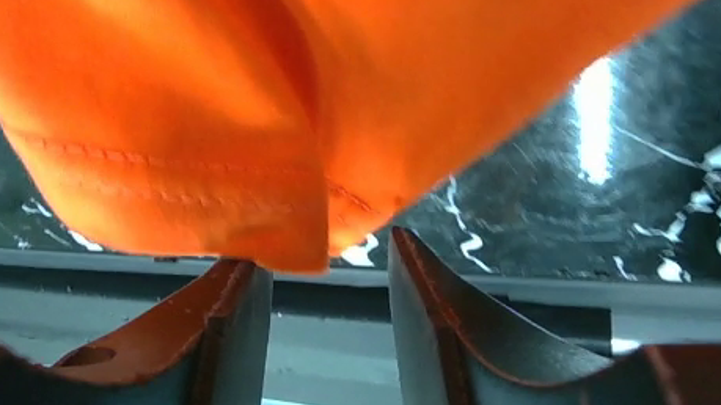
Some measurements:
In order to align with the orange cloth @ x=247, y=7, should the arm translate left or right? Answer: Left
